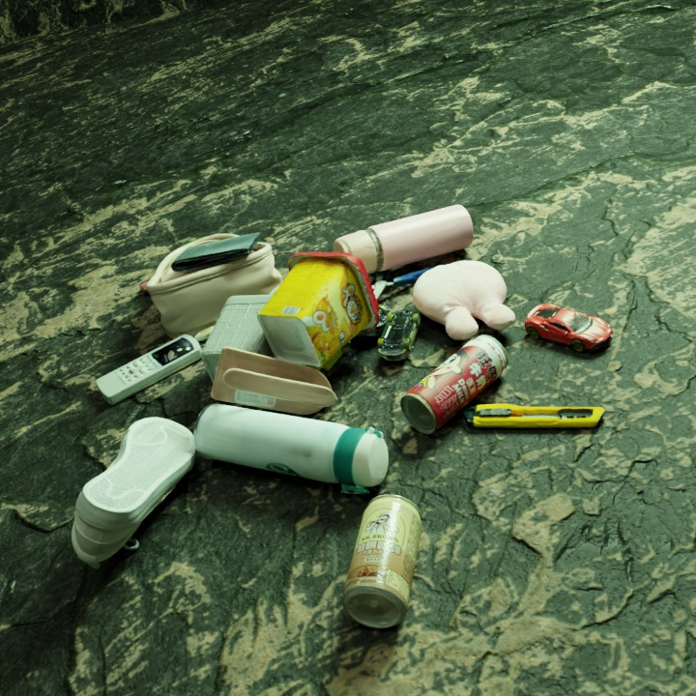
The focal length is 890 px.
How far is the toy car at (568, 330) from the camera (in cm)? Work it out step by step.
Edges: (527, 315), (609, 340)
Actual size across the view ~ 10.4 cm
Size in pixels = sqrt((609 - 527)**2 + (340 - 315)**2) = 86 px
Depth = focal length * actual size / size in pixels = 890 * 10.4 / 86 = 107.6 cm
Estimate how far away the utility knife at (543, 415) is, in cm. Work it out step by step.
Edges: (465, 414), (602, 418)
Actual size across the view ~ 14.9 cm
Size in pixels = sqrt((602 - 465)**2 + (418 - 414)**2) = 137 px
Depth = focal length * actual size / size in pixels = 890 * 14.9 / 137 = 96.8 cm
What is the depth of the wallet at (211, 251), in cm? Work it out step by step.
Edges: (172, 262), (255, 244)
Actual size across the view ~ 12.4 cm
Size in pixels = sqrt((255 - 172)**2 + (262 - 244)**2) = 85 px
Depth = focal length * actual size / size in pixels = 890 * 12.4 / 85 = 129.8 cm
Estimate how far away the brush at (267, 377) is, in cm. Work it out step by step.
Edges: (216, 372), (337, 399)
Actual size across the view ~ 14.8 cm
Size in pixels = sqrt((337 - 216)**2 + (399 - 372)**2) = 124 px
Depth = focal length * actual size / size in pixels = 890 * 14.8 / 124 = 106.2 cm
